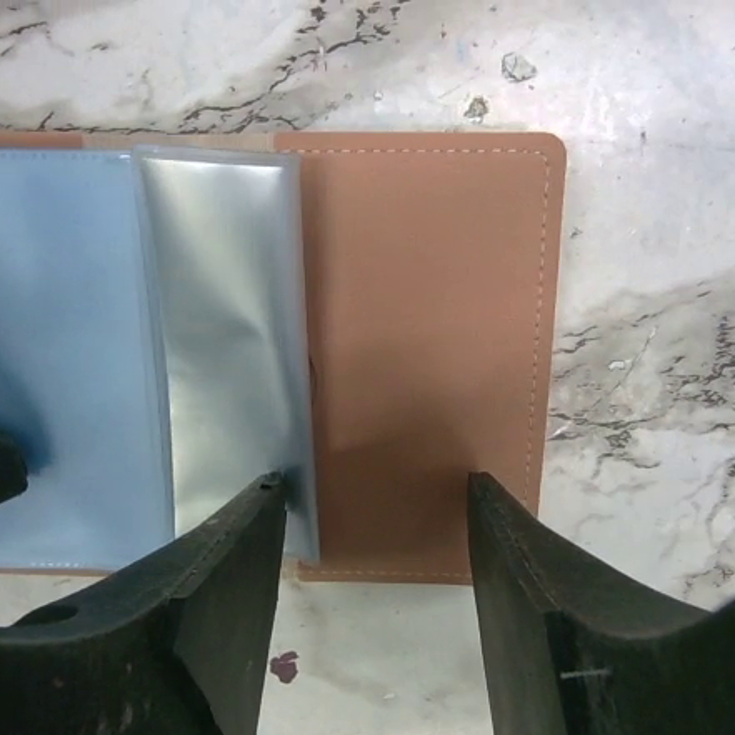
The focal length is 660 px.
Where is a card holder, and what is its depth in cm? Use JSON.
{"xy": [12, 284], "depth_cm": 13.6}
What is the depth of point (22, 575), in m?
0.17
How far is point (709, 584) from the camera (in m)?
0.17
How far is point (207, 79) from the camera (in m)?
0.14
